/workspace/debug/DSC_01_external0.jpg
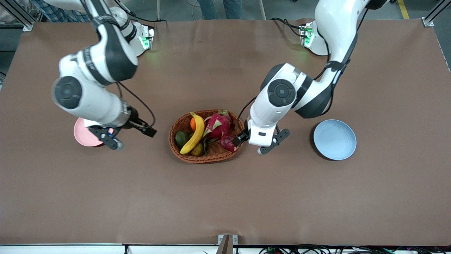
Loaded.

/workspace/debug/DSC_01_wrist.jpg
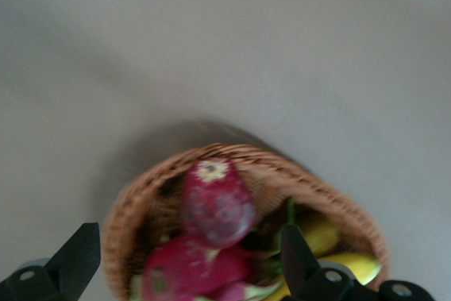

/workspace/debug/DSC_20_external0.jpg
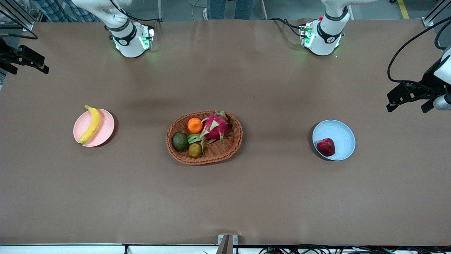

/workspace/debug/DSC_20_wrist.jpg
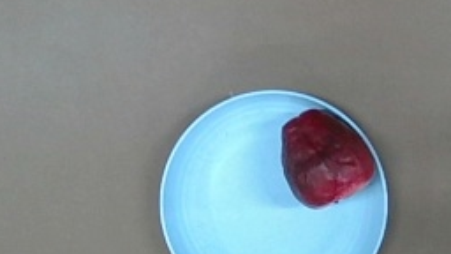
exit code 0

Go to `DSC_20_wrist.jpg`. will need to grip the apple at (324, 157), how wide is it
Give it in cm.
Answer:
approximately 7.0 centimeters
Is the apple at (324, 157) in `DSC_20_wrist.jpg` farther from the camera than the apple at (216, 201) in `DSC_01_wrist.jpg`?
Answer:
yep
